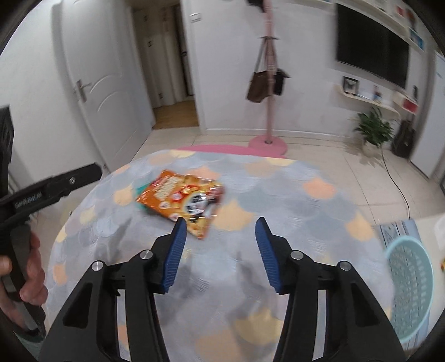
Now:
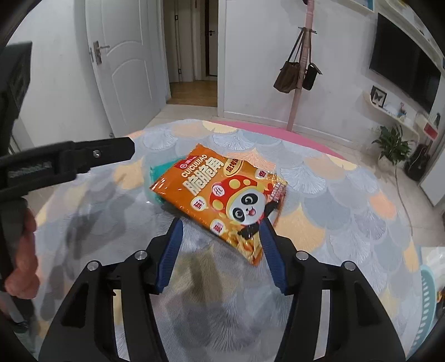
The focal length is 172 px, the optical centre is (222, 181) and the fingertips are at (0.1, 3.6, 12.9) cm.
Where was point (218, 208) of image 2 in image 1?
[176, 206]
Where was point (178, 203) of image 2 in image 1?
[153, 207]
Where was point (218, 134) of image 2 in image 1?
[181, 159]
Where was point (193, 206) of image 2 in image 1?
[160, 207]
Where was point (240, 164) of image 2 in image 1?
[190, 178]
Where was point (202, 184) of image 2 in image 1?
[166, 194]
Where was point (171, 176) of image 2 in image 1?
[148, 191]
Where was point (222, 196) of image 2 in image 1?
[178, 199]
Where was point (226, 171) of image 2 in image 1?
[181, 183]
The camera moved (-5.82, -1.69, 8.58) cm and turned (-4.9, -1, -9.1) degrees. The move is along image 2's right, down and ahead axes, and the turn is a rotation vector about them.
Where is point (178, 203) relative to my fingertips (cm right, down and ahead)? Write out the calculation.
Same point in image 1: (153, 207)
Lens distortion: too large to triangulate
Depth by eye ≈ 13.6 cm
Right of the camera = (x − centre x) × depth / focal length = (178 − 222) × 13.6 / 172 = -3.5 cm
Down from the camera = (y − centre y) × depth / focal length = (203 − 181) × 13.6 / 172 = 1.7 cm
From the fingertips = (right, down, depth) − fingertips = (-3.5, 1.7, 13.6) − (0.1, 3.6, 12.9) = (-3.6, -1.9, 0.7) cm
Between the fingers? maybe
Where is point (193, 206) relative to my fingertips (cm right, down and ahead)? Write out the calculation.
Same point in image 1: (160, 207)
Lens distortion: too large to triangulate
Depth by eye ≈ 13.6 cm
Right of the camera = (x − centre x) × depth / focal length = (193 − 222) × 13.6 / 172 = -2.3 cm
Down from the camera = (y − centre y) × depth / focal length = (206 − 181) × 13.6 / 172 = 2.0 cm
From the fingertips = (right, down, depth) − fingertips = (-2.3, 2.0, 13.6) − (0.1, 3.6, 12.9) = (-2.4, -1.6, 0.7) cm
Between the fingers? maybe
